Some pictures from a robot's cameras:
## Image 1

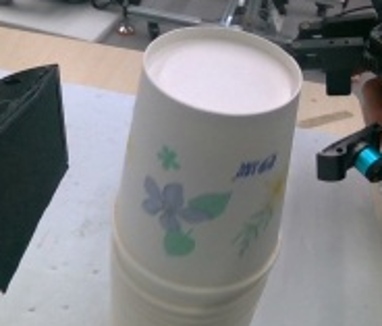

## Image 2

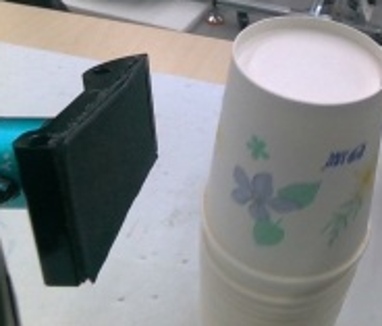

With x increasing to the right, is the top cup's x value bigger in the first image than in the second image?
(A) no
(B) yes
A
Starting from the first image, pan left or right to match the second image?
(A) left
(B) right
A
